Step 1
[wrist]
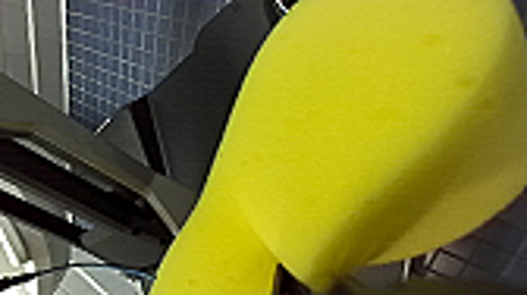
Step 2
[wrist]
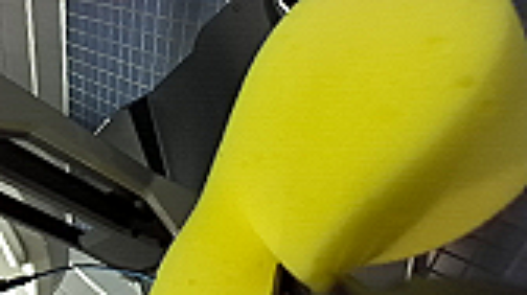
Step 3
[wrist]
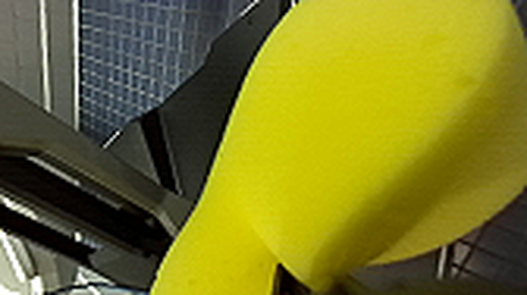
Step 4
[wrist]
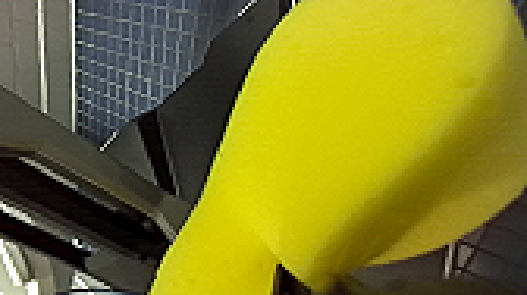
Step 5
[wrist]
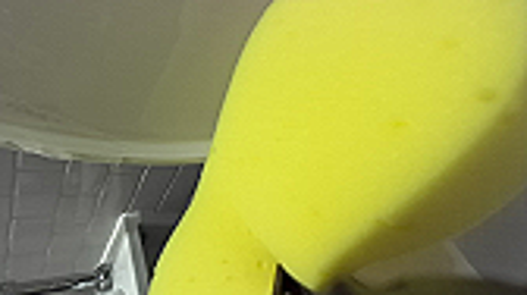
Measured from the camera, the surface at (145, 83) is 8 inches away.
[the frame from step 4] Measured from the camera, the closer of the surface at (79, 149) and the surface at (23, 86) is the surface at (79, 149).
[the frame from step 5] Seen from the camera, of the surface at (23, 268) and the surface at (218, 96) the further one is the surface at (23, 268).
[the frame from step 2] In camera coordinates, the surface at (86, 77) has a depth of 39 inches.
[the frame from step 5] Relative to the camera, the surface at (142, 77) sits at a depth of 8 inches.
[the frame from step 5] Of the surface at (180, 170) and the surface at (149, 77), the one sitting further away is the surface at (180, 170).
